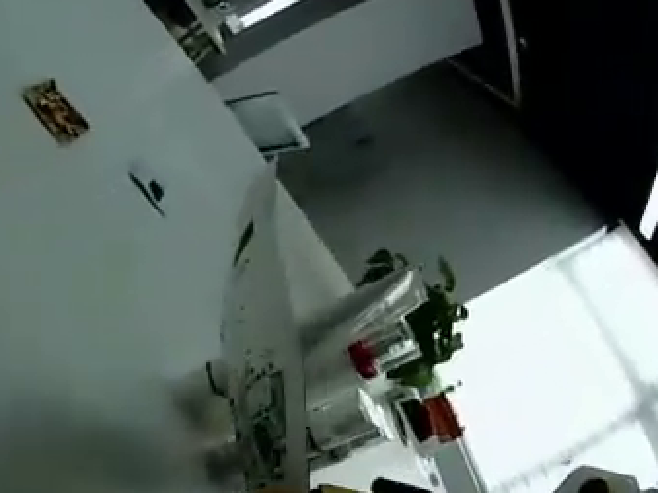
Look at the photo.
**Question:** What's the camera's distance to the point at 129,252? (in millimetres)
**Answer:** Roughly 307 mm.

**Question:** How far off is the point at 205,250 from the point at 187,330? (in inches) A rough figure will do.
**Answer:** About 6 in.

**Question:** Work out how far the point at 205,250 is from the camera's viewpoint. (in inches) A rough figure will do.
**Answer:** Around 18 in.

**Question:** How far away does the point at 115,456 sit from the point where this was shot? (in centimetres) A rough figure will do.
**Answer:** I'd say 18 cm.

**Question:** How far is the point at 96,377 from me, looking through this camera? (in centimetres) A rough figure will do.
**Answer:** Somewhere near 20 cm.

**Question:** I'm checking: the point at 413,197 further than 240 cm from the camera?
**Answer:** Yes.

